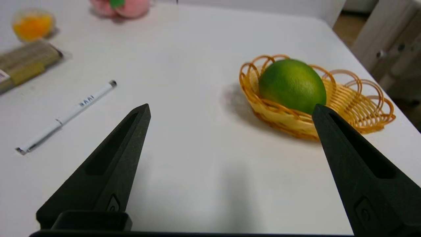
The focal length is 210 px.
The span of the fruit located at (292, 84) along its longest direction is 7.9 centimeters.
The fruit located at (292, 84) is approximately 5.6 centimeters in width.
